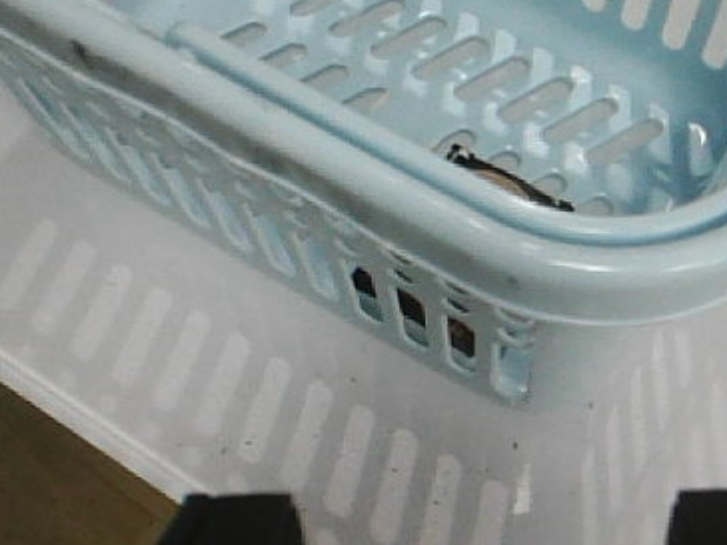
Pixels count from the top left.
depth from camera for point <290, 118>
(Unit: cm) ~20.6 cm.
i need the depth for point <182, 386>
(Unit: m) ~0.388 m.
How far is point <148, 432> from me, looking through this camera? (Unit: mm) ~380 mm.
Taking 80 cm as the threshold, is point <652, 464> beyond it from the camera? No.
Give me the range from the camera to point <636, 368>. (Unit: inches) ~14.8 in.
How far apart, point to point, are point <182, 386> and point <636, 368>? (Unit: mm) ~176 mm.
